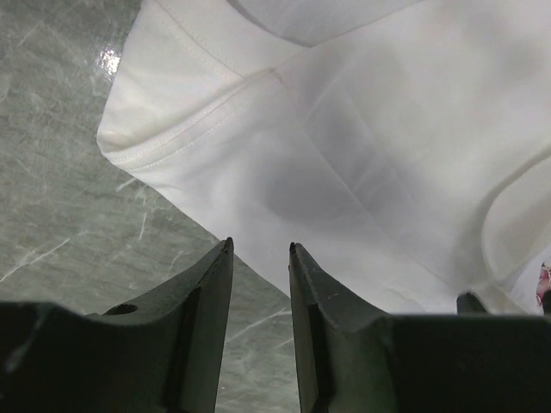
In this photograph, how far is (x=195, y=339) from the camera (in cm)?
8.5

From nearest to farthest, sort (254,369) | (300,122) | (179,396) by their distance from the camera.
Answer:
(179,396) → (300,122) → (254,369)

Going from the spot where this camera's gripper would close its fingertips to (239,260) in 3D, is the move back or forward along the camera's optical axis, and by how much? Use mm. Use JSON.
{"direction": "forward", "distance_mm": 62}

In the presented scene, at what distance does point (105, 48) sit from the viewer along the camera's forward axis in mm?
147

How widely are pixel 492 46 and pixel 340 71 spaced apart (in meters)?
0.068

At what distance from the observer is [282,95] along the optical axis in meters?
0.159

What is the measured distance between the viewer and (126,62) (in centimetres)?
15.1

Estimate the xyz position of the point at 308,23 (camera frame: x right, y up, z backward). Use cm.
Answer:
(1.5, 8.0, -14.4)

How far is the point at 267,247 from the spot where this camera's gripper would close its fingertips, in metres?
0.056

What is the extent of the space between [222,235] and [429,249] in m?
0.127

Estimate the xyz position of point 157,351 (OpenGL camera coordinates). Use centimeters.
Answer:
(-2.0, -2.5, -5.8)

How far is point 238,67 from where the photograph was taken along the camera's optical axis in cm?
15.2

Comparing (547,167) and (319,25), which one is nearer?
(319,25)

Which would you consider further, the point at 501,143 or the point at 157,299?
the point at 501,143

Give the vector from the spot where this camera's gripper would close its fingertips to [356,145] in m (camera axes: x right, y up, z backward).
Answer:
(0.048, 0.050, -0.024)

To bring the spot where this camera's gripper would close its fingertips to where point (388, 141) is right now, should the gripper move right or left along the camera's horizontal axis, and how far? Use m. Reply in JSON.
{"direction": "right", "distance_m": 0.064}

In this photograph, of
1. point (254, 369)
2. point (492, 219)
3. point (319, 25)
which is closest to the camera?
point (319, 25)

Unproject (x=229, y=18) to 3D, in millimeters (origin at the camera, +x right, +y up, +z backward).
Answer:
(-19, 81, -142)

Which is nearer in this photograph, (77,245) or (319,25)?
(319,25)

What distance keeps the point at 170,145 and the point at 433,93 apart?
13.0 centimetres

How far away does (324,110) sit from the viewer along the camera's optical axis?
16.3cm

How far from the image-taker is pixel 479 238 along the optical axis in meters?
0.204

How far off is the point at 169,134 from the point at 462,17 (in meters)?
0.142

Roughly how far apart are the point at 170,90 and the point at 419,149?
0.128m

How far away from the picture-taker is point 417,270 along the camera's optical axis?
0.217m

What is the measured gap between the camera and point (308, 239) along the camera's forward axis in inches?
7.98

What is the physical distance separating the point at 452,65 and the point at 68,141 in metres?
0.190
